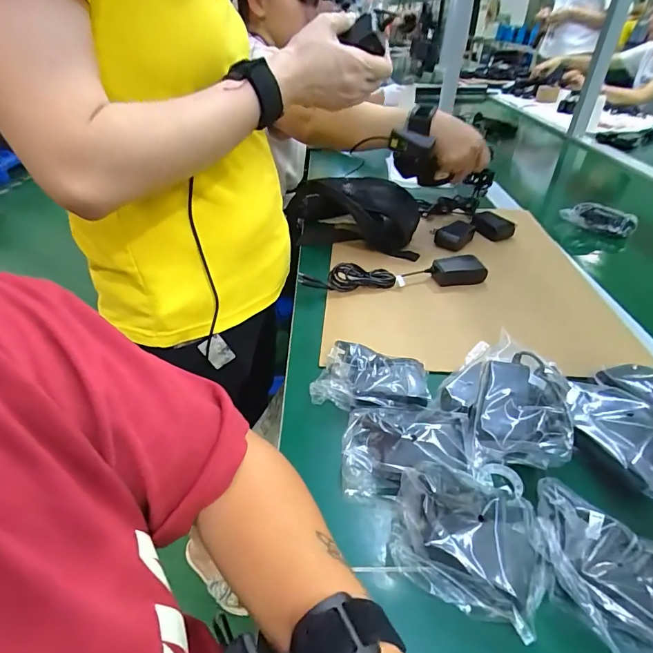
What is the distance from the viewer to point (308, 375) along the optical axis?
0.656 metres

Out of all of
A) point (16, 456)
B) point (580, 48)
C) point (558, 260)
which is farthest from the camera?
point (580, 48)

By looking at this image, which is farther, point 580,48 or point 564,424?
point 580,48

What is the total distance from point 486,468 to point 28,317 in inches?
13.66

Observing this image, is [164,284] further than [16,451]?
Yes

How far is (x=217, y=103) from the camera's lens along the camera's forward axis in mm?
348

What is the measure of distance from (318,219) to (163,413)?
58.5 cm

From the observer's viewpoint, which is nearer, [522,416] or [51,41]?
[51,41]

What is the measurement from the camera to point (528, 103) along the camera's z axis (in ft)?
5.536

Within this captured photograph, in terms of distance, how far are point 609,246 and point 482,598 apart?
707 mm

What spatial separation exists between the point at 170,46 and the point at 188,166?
0.094m

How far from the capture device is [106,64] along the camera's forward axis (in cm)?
35.4

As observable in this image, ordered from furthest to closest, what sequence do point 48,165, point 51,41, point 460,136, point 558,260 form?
point 558,260, point 460,136, point 48,165, point 51,41

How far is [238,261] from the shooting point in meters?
0.483

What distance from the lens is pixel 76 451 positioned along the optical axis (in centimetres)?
19.2

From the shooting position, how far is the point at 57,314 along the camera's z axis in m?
0.206

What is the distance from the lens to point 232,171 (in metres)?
0.438

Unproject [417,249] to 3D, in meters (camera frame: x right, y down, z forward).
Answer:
(0.156, -0.132, 0.693)

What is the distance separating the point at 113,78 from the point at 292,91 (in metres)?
0.159

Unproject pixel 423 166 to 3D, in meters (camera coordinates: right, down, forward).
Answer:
(0.156, -0.258, 0.650)

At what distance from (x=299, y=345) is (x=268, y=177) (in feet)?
0.844

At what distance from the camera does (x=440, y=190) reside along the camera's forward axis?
2.926 feet

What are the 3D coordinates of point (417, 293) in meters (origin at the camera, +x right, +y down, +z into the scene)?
(0.132, -0.048, 0.588)
